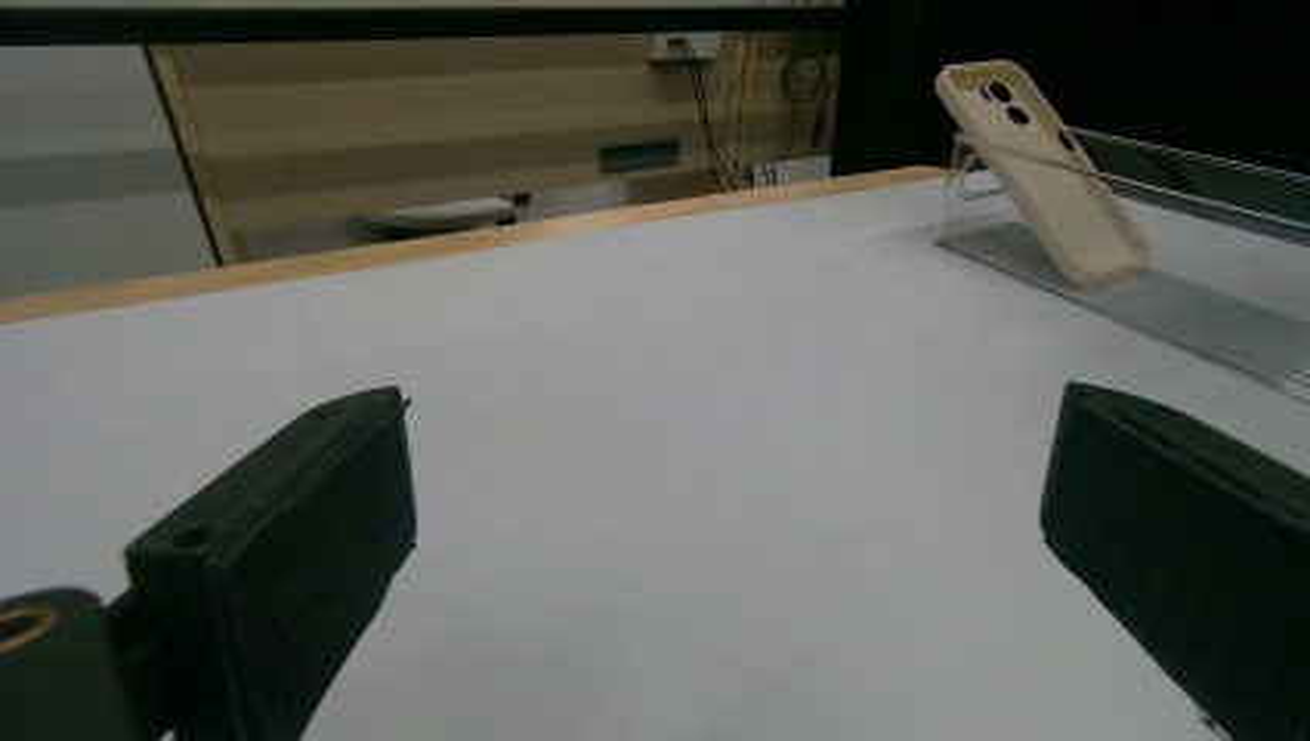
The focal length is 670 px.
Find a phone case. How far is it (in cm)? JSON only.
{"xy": [1089, 236], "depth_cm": 41.2}
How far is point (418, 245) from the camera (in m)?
0.491
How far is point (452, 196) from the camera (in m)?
1.443
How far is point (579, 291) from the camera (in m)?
0.382
